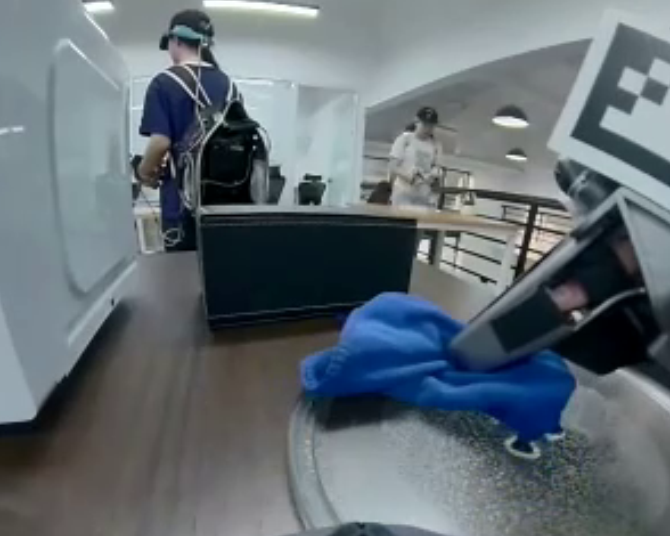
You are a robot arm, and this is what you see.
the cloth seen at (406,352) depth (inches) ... 7.3
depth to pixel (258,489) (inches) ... 5.0
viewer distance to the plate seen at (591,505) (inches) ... 4.3
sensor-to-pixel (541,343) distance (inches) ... 5.7
